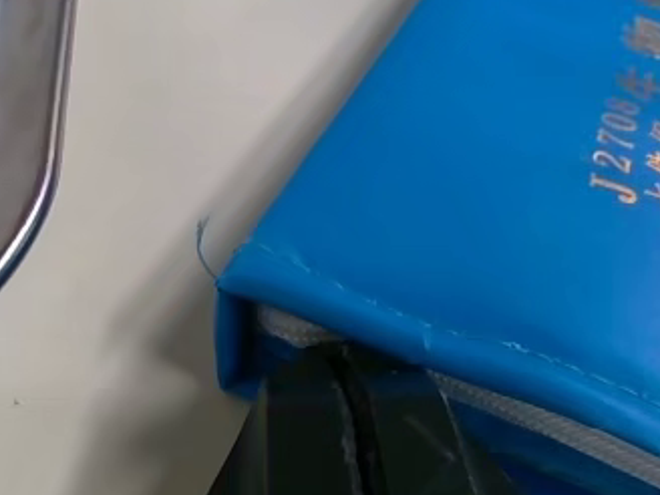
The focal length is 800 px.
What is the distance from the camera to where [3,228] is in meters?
0.09

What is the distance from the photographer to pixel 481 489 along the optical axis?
69 mm

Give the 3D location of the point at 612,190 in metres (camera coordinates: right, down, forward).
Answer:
(0.039, -0.008, 0.112)

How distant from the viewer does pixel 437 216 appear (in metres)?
0.10

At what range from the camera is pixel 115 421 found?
98 mm

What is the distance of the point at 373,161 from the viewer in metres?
0.11

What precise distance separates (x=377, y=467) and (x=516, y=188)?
52 millimetres

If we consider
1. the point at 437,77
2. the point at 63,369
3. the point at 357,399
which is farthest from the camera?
the point at 437,77

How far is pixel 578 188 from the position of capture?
11.1 centimetres

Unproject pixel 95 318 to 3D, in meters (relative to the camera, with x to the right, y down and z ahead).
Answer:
(-0.033, 0.010, 0.108)

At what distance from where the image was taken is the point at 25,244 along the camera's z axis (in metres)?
0.09

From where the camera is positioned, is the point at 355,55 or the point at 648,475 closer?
the point at 648,475

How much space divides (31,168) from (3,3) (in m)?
0.04

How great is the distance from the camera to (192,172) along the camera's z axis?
13.1cm

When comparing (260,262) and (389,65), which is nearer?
(260,262)

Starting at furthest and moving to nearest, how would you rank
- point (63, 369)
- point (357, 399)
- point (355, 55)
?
point (355, 55) → point (63, 369) → point (357, 399)

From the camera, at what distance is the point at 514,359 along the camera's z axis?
0.09 metres

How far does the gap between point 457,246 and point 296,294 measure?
22 millimetres

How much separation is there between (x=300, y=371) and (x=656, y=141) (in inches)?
2.77

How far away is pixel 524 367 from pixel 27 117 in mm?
68

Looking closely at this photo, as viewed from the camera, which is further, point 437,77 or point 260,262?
point 437,77

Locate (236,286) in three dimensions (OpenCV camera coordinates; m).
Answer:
(-0.011, 0.005, 0.090)

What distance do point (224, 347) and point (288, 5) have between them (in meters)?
0.10
